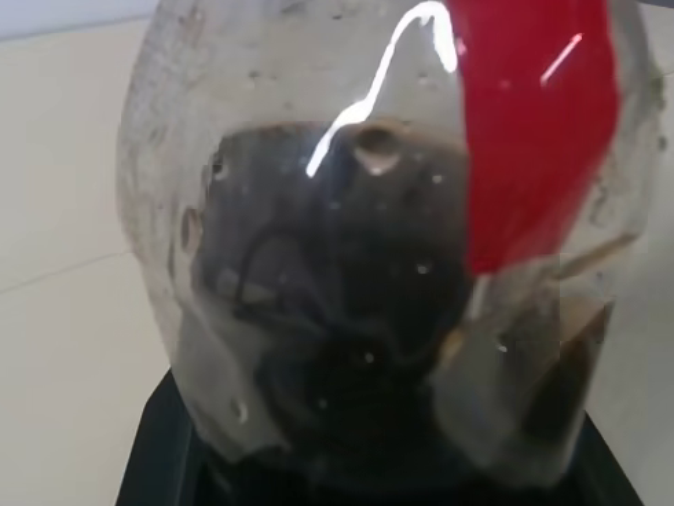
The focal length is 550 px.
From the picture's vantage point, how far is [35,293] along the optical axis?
0.637 ft

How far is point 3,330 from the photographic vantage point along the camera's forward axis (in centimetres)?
17.9

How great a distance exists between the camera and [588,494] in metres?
0.066

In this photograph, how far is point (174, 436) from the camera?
64 mm

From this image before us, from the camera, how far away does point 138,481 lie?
0.204ft

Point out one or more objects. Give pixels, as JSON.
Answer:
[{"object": "bottle", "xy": [385, 216]}]

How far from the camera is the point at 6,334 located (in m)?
0.178

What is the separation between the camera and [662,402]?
6.70 inches

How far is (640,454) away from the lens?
0.155 meters
